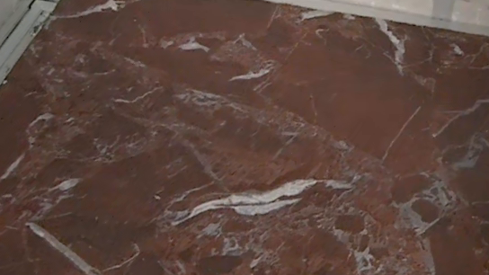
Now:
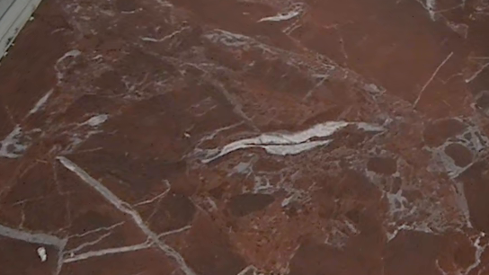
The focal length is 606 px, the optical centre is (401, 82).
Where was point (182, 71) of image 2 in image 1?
[154, 132]
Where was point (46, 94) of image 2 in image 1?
[17, 159]
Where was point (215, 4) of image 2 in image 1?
[187, 63]
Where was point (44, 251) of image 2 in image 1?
out of view
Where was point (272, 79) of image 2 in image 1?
[243, 138]
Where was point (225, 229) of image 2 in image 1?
out of view
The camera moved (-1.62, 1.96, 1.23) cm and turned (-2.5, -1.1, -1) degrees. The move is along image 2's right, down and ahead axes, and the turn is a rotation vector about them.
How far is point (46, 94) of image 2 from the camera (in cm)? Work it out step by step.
Match in image 1: (17, 159)
Lens distortion: small, but non-square pixels can throw off triangulation
Depth by eye ≈ 42.4 cm
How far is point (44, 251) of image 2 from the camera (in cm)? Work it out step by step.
Match in image 1: out of view, so can't triangulate
Depth by eye ≈ 36.0 cm
